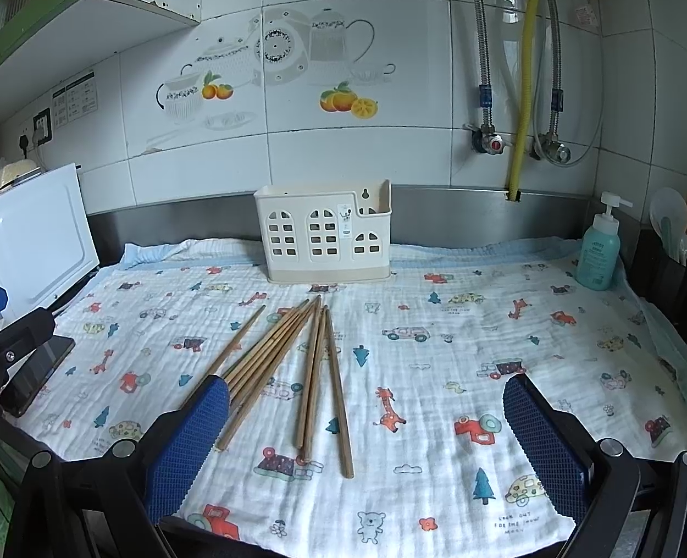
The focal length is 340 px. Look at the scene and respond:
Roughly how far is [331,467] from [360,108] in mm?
536

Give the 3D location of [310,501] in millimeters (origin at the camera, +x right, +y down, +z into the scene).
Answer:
(-27, 168, 216)

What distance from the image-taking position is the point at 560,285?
46.2cm

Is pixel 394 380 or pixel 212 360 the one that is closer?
pixel 394 380

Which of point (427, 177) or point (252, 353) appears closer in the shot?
point (252, 353)

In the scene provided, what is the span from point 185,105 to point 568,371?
2.443ft

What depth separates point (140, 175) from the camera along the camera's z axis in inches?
24.02

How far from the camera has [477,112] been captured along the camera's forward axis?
517 millimetres

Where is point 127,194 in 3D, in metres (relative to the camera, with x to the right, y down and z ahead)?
(-0.486, -0.188, 0.632)

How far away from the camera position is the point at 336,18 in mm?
457

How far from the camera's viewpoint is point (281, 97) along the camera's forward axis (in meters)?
0.53

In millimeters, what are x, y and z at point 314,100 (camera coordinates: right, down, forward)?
(-54, -311, 532)

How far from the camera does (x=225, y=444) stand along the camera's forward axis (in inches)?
10.35

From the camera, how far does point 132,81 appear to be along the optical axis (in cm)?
51.0

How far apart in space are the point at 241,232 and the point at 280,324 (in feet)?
0.94

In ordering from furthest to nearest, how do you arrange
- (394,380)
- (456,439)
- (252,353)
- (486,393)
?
(252,353), (394,380), (486,393), (456,439)

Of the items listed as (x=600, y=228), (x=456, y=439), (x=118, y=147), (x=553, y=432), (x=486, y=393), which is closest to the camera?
(x=553, y=432)

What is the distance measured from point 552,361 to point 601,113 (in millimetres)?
533

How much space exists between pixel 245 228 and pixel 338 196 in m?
0.26

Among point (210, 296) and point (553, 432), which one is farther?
point (210, 296)

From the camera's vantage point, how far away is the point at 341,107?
536 mm

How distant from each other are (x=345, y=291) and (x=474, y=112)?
0.39 meters

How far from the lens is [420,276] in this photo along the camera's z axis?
20.43 inches
